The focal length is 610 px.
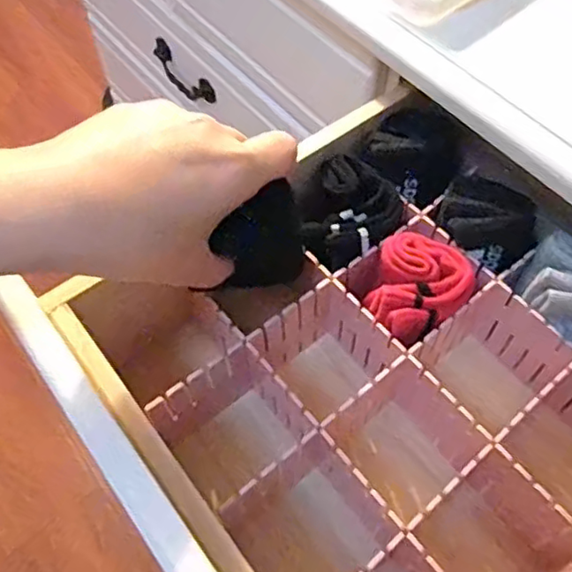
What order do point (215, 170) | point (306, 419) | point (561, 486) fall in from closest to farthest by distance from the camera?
point (215, 170), point (306, 419), point (561, 486)

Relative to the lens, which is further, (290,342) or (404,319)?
(290,342)

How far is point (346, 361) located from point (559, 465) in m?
0.145

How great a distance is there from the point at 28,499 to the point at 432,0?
81.8cm

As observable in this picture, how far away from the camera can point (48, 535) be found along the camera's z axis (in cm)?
85.5

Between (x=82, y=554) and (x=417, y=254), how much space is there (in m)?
0.686

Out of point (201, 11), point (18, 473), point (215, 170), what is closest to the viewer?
point (215, 170)

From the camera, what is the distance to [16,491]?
888 millimetres

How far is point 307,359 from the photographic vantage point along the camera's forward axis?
1.336 feet

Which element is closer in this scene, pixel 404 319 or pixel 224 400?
pixel 404 319

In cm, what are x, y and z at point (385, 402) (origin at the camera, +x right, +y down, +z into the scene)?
(6.3, 7.2, 39.0)

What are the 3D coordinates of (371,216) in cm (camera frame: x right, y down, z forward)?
(5.3, -4.3, 36.9)

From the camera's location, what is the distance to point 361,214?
368 millimetres

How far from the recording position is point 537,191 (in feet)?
1.270

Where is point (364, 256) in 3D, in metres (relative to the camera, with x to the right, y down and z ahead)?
(0.048, -0.018, 0.366)

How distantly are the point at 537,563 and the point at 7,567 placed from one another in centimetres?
72.9

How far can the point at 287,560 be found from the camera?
0.353 metres

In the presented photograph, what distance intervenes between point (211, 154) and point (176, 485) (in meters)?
0.143

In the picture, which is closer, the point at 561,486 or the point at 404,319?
the point at 404,319

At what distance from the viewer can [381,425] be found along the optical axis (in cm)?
38.5

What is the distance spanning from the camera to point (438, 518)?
0.356 meters

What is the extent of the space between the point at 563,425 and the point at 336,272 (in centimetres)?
17.6

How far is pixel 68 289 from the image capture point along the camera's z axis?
12.96 inches
